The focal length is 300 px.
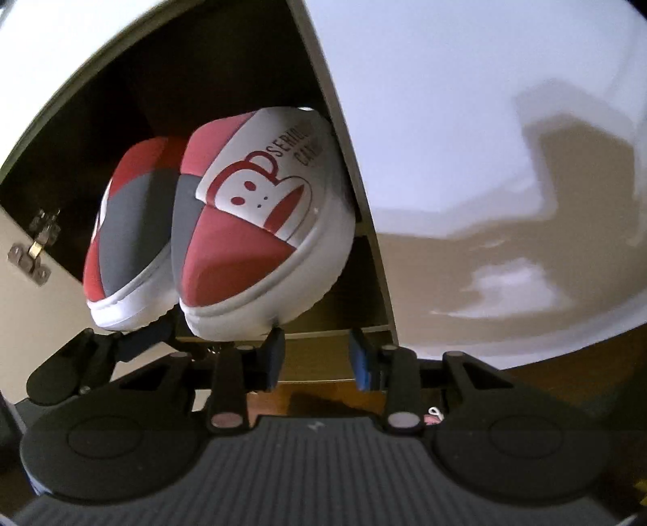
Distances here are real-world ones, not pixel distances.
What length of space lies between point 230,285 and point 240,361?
7.7 cm

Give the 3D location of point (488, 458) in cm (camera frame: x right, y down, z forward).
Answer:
(3.2, 3.7, 4.3)

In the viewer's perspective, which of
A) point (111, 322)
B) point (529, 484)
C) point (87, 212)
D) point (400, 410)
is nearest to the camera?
point (529, 484)

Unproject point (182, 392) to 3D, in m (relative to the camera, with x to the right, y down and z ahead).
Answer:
(-0.037, 0.033, 0.068)

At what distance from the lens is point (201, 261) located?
0.158 meters

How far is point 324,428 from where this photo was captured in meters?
0.056

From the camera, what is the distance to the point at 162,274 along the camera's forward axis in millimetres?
191

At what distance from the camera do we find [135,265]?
183mm

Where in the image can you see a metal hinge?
[34,259]

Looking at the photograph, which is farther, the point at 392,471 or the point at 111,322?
the point at 111,322

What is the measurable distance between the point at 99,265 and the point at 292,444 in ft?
0.687

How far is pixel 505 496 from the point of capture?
0.032m

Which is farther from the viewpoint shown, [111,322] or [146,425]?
[111,322]

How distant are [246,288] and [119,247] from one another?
114mm

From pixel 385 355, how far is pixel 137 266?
177mm

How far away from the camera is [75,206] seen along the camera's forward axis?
0.927 ft

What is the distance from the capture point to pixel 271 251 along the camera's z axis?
16.1 centimetres

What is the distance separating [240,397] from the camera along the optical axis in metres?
0.066
